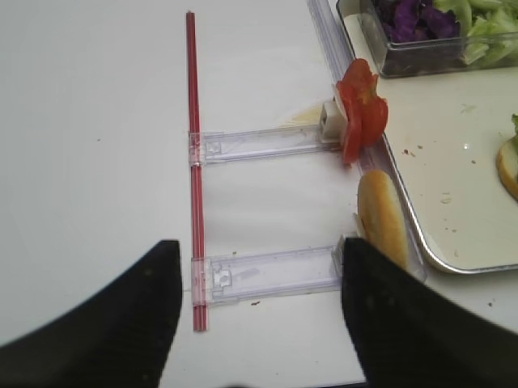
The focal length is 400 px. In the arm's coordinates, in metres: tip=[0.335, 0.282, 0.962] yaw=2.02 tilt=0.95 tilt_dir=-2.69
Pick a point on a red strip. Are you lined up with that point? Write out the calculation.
Red strip: at (200, 317)
Spot straight below the gripper: (258, 365)
Gap right in the picture ≈ -0.046 m
Gap up in the picture ≈ 0.034 m
Picture right, in the arm's axes = (cos(yaw), sin(yaw)) = (cos(2.02), sin(2.02)) = (-0.434, 0.901)
Picture up, in the arm's axes = (-sin(yaw), cos(yaw)) = (-0.901, -0.434)
Move = gap right × picture right + gap up × picture up = -0.046 × (-0.434, 0.901) + 0.034 × (-0.901, -0.434) = (-0.011, -0.056) m
New position = tip + move = (0.335, 0.282) + (-0.011, -0.056) = (0.324, 0.226) m
Distance to move = √((-0.011)² + (-0.056)²) = 0.057 m
Lined up (within 0.02 m)? 0.057 ≥ 0.02, so no
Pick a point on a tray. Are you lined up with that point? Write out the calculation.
Tray: at (448, 127)
Spot straight below the gripper: (258, 365)
Gap right in the picture ≈ 0.196 m
Gap up in the picture ≈ 0.220 m
Picture right, in the arm's axes = (cos(yaw), sin(yaw)) = (cos(2.02), sin(2.02)) = (-0.434, 0.901)
Picture up, in the arm's axes = (-sin(yaw), cos(yaw)) = (-0.901, -0.434)
Move = gap right × picture right + gap up × picture up = 0.196 × (-0.434, 0.901) + 0.220 × (-0.901, -0.434) = (-0.283, 0.081) m
New position = tip + move = (0.335, 0.282) + (-0.283, 0.081) = (0.052, 0.363) m
Distance to move = √((-0.283)² + 0.081²) = 0.294 m
Lined up (within 0.02 m)? 0.294 ≥ 0.02, so no
